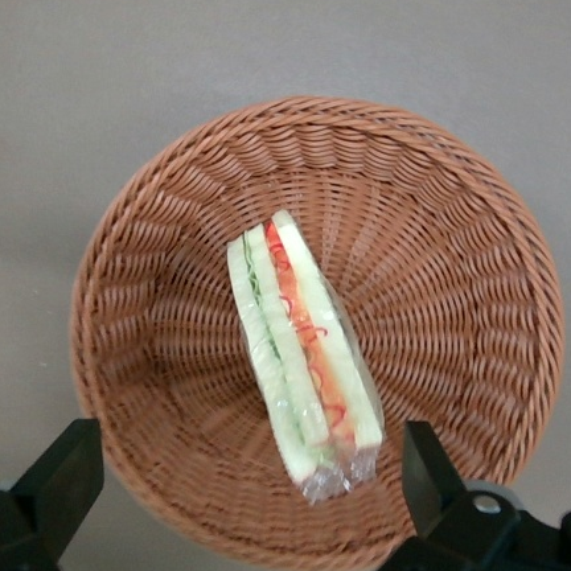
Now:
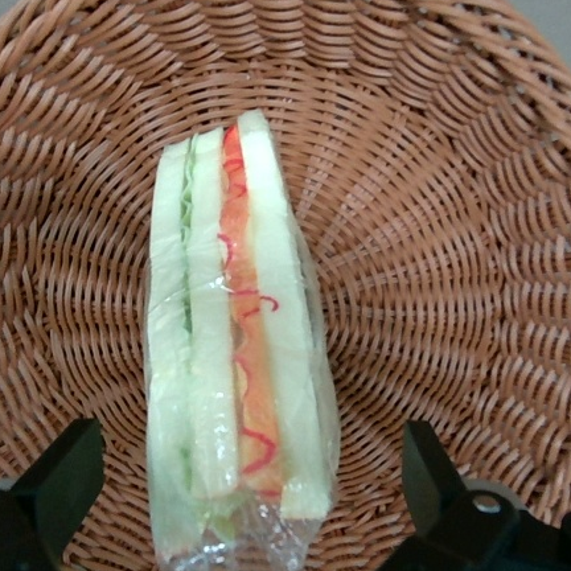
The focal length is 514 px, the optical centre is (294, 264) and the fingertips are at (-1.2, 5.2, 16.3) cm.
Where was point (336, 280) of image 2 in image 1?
[357, 305]
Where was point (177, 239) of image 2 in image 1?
[255, 305]
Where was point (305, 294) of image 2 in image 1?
[340, 321]
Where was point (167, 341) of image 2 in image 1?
[268, 366]
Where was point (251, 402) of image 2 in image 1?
[325, 389]
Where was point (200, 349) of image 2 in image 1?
[289, 366]
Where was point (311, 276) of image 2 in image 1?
[341, 308]
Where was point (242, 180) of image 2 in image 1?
[285, 258]
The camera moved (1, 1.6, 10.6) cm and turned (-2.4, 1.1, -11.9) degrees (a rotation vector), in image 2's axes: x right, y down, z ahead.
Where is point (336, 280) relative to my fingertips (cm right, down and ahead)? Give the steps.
Same point in image 1: (357, 305)
Lens distortion: small, but the point shifts too little to triangulate reliably
Depth by eye ≈ 23.7 cm
Right of the camera = (x - centre x) × depth / focal length = (336 - 294) × 23.7 / 514 = 1.9 cm
Down from the camera = (y - centre y) × depth / focal length = (280 - 264) × 23.7 / 514 = 0.7 cm
From the fingertips = (right, down, depth) - fingertips = (1.9, 0.7, 23.7) - (-1.2, 5.2, 16.3) = (3.1, -4.5, 7.4) cm
Would closing now pinch that exact spot? no
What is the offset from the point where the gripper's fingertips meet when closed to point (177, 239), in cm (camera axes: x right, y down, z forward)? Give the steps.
Same point in image 1: (255, 305)
Lens distortion: small
Corrected for the turn = (255, 305) rotated by (2.4, -1.1, 11.9) degrees = (240, 274)
Parallax in x = 240 - 177 = 63 px
Pixels from centre = 240 - 294 = -54 px
Depth = (focal length × move right - pixels from centre × move ahead) / parallax = (514 × 1 - (-54) × 10.6) / 63 = (514 - (-572.4)) / 63 = 1086.4 / 63 = 17.2 cm
Right of the camera = (x - centre x) × depth / focal length = (177 - 294) × 17.2 / 514 = -3.9 cm
Down from the camera = (y - centre y) × depth / focal length = (239 - 264) × 17.2 / 514 = -0.8 cm
From the fingertips = (right, down, depth) - fingertips = (-3.9, -0.8, 17.2) - (-1.2, 5.2, 16.3) = (-2.7, -6.0, 0.9) cm
Would closing now pinch that exact spot? no
